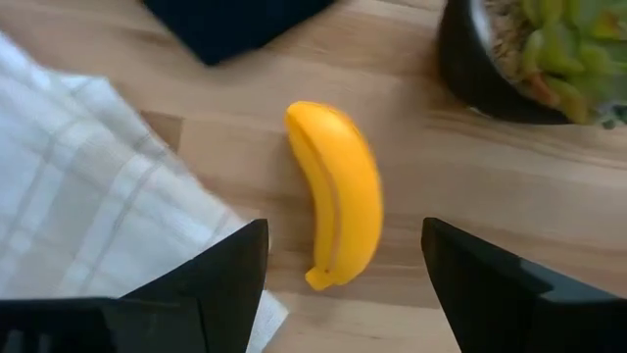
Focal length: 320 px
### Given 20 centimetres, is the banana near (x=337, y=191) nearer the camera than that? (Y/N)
Y

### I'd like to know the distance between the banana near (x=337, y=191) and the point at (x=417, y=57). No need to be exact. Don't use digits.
Ten centimetres

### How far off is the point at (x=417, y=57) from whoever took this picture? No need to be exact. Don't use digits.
Nineteen centimetres

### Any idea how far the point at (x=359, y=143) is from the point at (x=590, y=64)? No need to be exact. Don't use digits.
Nine centimetres

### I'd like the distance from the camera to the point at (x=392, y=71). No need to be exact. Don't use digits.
Nineteen centimetres

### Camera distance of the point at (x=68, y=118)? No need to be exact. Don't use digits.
Fourteen centimetres

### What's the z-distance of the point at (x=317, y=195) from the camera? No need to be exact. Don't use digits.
Sixteen centimetres

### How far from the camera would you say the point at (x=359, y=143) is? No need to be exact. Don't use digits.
Fifteen centimetres

